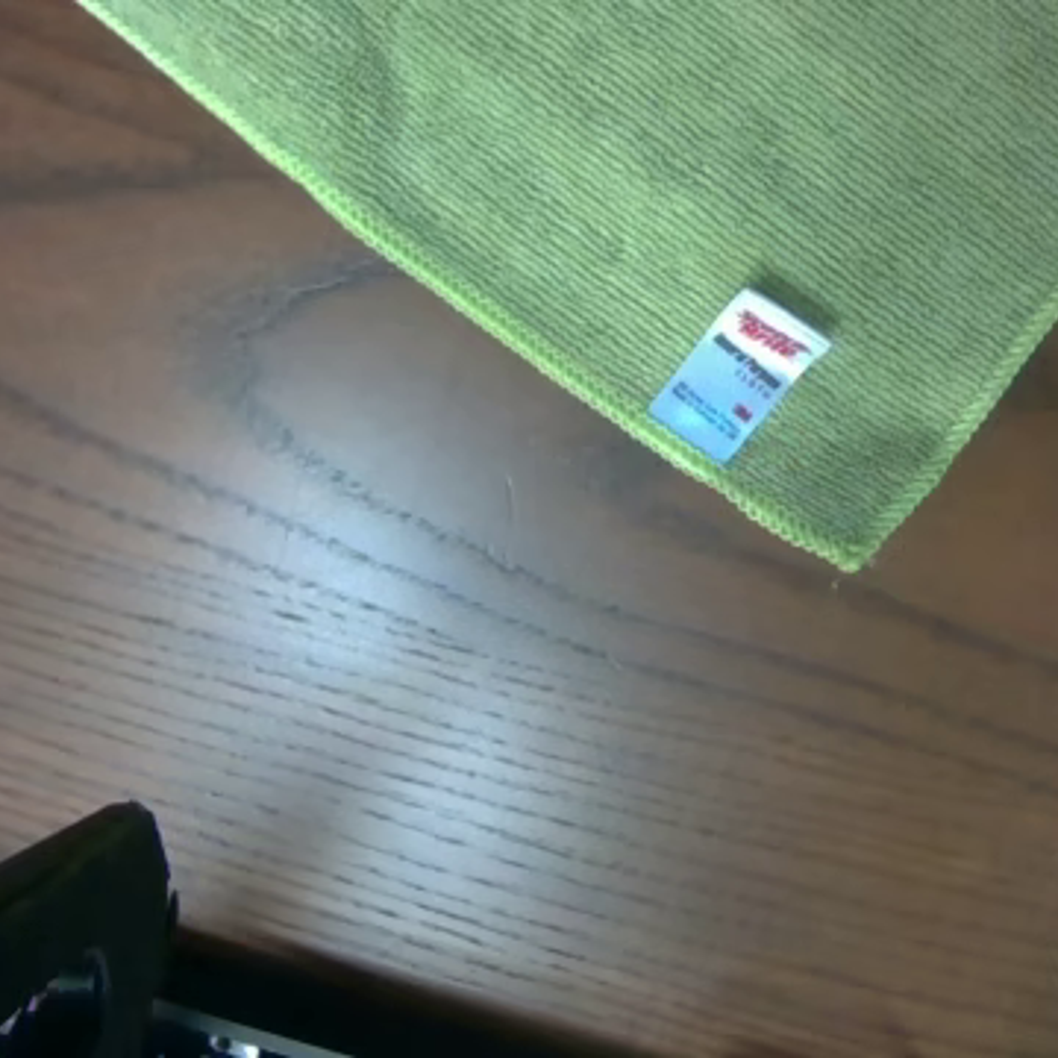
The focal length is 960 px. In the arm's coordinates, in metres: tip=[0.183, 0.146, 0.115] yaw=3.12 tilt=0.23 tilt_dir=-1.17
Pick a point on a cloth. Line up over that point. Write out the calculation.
Cloth: pixel (709, 177)
Going straight down, the gripper lands at: (671, 556)
Gap right in the image: about 0.006 m
Gap up in the image: about 0.083 m
Image right, in the arm's axes = (cos(yaw), sin(yaw)) = (cos(3.12), sin(3.12)) = (-1.000, 0.022)
Image up, in the arm's axes = (-sin(yaw), cos(yaw)) = (-0.022, -1.000)
Move = gap right * image right + gap up * image up = 0.006 * (-1.000, 0.022) + 0.083 * (-0.022, -1.000) = (-0.008, -0.083) m
New position = tip + move = (0.183, 0.146) + (-0.008, -0.083) = (0.175, 0.063) m
Length of the move = sqrt((-0.008)^2 + (-0.083)^2) = 0.083 m
Lined up before moving (within 0.02 m)? 0.083 >= 0.02, so no
